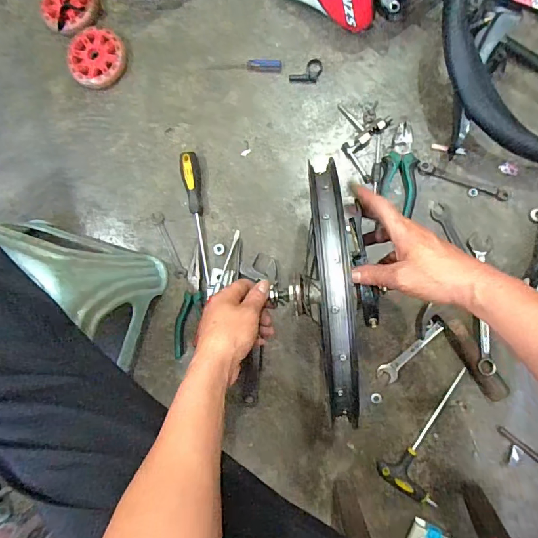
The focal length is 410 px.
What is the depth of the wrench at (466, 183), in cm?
63.5
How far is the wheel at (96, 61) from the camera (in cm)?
70.0
